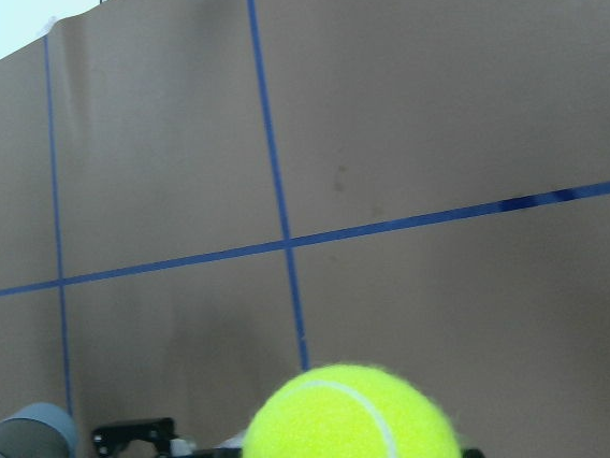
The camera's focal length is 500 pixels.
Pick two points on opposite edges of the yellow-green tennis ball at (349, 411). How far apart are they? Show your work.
Actual size ~ 5.6 cm
Endpoints: (259, 411), (440, 411)
Apparent size = 440 - 259 = 181 px
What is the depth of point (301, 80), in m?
0.564
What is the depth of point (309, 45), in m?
0.561
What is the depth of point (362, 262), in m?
0.514
